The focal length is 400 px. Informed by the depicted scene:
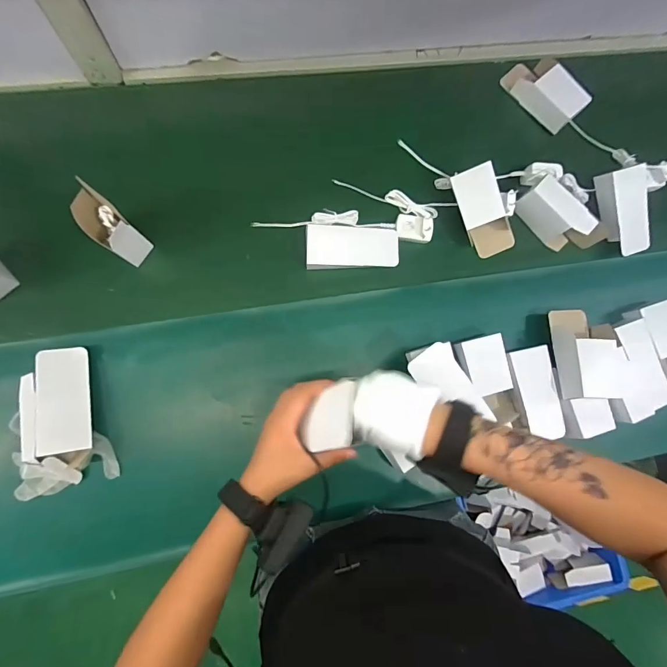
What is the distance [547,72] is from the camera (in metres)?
0.699

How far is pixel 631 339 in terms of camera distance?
62.0cm

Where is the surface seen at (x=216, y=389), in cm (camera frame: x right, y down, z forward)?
(-17.8, 8.5, 60.2)

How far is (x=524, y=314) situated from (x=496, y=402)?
6.28 inches

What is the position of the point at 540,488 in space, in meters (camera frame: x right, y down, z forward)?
(0.169, 0.126, 0.323)

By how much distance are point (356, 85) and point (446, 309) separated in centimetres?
46.0

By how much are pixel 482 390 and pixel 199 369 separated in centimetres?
43.3

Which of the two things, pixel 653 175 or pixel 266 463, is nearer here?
pixel 266 463

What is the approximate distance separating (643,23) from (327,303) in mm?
846

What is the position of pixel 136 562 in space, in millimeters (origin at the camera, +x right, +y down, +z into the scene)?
(-303, 352, 609)

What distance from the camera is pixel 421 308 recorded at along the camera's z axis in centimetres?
66.3

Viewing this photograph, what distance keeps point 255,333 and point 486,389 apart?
1.192 ft

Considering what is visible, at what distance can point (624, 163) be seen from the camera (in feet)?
2.348

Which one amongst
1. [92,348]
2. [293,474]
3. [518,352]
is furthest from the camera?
[518,352]

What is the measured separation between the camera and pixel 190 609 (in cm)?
35.0

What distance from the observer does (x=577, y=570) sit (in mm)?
1026

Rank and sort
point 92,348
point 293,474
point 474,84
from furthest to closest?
point 474,84 > point 92,348 > point 293,474

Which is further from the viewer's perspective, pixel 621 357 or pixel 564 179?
pixel 564 179

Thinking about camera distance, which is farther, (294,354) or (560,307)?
(560,307)

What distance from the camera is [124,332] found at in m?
0.588

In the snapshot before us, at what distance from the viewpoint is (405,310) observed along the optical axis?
65.7cm

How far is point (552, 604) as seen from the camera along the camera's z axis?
1.036 metres

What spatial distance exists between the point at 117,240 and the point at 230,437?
32.2cm
